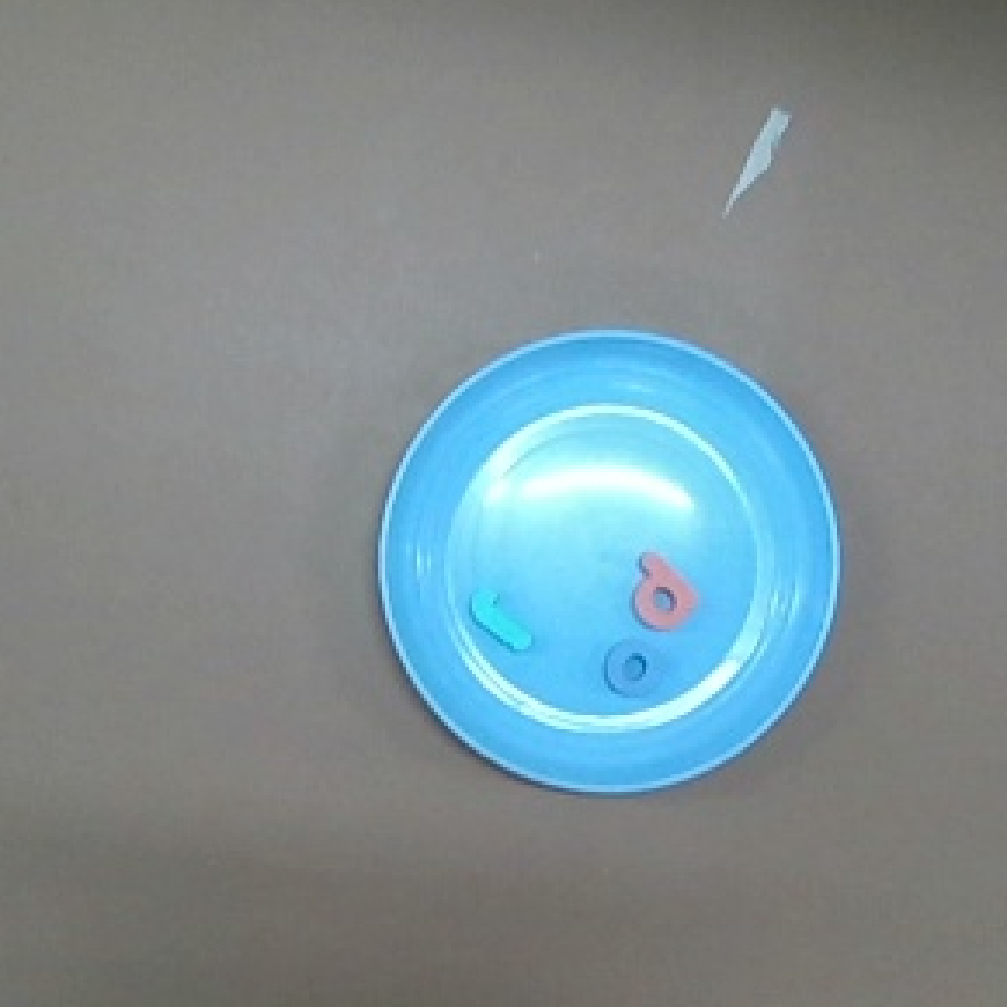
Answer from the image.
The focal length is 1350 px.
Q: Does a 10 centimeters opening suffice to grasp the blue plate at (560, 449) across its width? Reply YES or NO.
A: NO
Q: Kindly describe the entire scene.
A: A shiny blue plate rests on a plain greyish-brown surface, viewed from above, with bright light reflecting off its centre. Three small letter-like pieces, coloured turquoise, coral red and darker blue, lie in the lower part of the plate. A narrow, pointed, pale scrap lies on the surface beyond the plate, towards the upper right.
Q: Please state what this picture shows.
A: The picture shows a round blue plate holding three small letter-shaped pieces on a plain greyish-brown surface, with a thin pale scrap lying nearby.
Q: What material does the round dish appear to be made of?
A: It appears to be made of smooth, glossy plastic.
